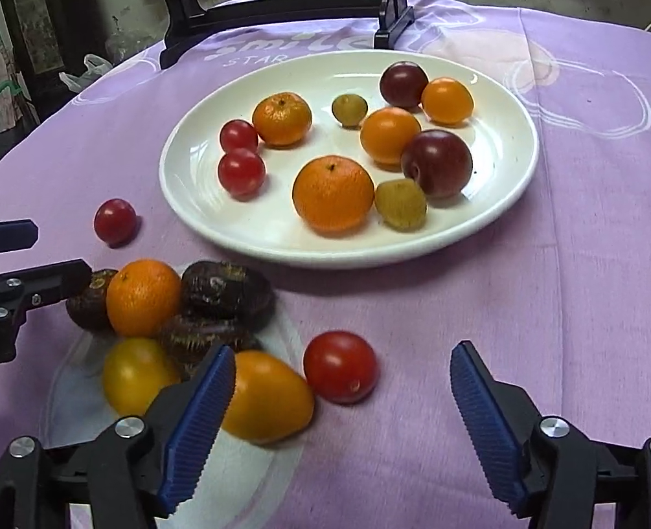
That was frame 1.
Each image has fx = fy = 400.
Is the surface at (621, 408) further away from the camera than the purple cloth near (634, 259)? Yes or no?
no
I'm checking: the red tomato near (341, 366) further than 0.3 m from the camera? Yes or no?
no
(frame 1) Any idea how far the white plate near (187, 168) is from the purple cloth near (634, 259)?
0.288 m
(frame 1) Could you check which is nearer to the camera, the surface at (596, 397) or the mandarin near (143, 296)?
the surface at (596, 397)
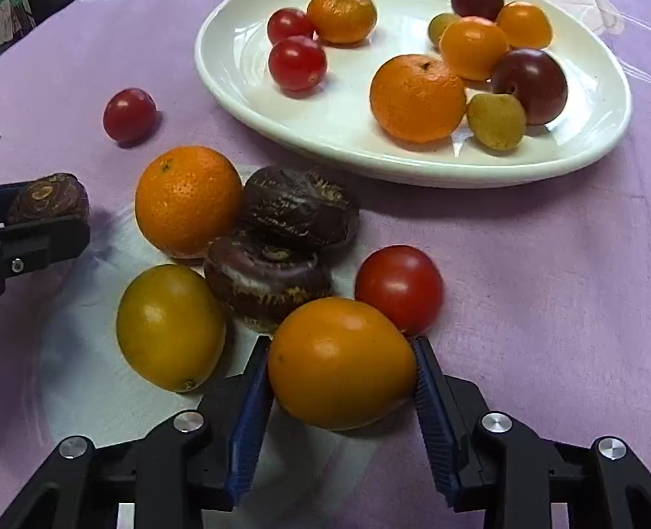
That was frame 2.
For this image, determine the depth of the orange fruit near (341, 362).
0.094 m
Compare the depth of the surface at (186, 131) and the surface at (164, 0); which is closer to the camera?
the surface at (186, 131)
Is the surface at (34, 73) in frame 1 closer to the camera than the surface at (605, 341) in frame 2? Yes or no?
no
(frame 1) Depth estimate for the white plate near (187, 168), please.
0.259 m
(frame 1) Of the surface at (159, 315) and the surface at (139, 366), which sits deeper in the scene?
the surface at (159, 315)
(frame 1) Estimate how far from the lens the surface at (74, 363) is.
0.196 m
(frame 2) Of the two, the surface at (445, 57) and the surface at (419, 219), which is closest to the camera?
the surface at (419, 219)
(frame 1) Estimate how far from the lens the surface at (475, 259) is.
0.199 m
